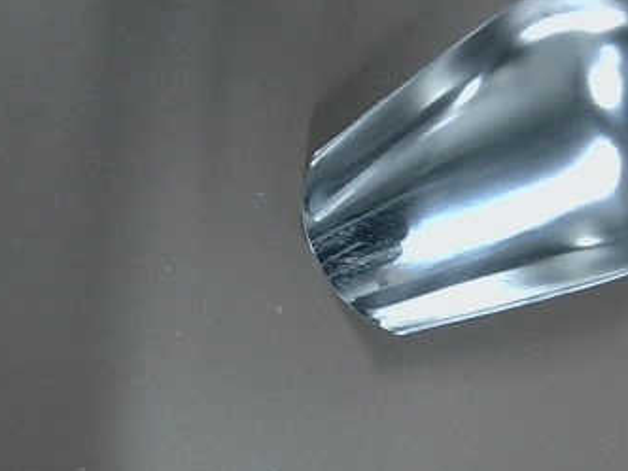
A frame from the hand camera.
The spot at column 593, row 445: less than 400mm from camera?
yes
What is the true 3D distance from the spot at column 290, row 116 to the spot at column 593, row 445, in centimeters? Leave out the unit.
16.8
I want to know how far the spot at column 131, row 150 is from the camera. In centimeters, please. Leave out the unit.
31.7
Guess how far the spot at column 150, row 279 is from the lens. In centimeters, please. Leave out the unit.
31.7
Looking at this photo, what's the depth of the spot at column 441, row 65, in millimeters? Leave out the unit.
305
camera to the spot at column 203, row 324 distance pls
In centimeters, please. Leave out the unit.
31.8
